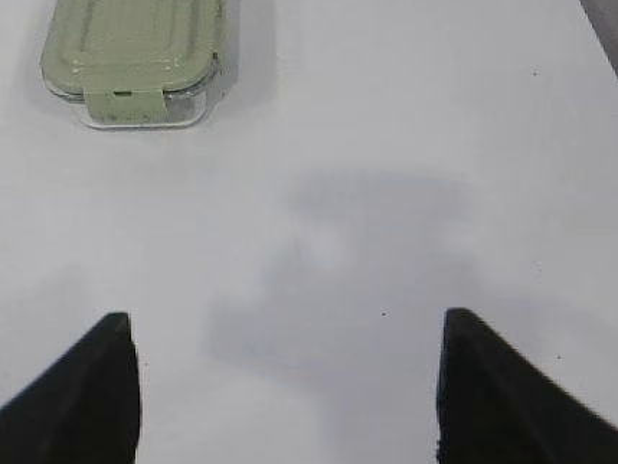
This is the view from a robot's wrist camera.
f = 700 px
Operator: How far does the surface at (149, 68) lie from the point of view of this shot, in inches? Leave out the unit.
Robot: 15.9
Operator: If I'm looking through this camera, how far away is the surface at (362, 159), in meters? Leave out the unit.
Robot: 0.437
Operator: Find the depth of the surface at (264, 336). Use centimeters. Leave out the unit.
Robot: 37.1
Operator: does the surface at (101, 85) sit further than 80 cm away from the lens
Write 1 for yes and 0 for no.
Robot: 0
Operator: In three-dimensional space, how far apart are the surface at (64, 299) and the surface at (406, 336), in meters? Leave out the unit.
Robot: 0.185
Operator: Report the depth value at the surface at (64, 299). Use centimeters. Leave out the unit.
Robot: 38.2
